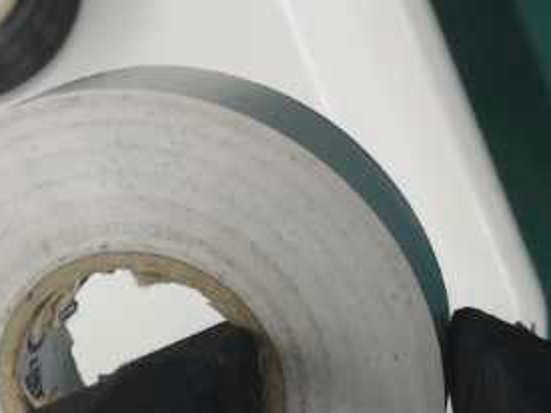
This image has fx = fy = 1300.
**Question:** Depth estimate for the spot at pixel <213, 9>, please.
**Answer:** Maybe 35.1 centimeters.

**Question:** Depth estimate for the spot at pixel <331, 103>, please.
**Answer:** Maybe 35.4 centimeters.

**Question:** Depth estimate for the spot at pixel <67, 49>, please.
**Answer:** Maybe 34.4 centimeters.

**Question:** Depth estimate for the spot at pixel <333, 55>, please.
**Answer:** Maybe 34.9 centimeters.

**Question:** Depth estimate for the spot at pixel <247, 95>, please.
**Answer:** Maybe 15.1 centimeters.

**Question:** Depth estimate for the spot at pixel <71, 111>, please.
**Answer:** Maybe 14.3 centimeters.

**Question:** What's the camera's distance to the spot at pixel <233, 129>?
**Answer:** Close to 14.2 centimeters.

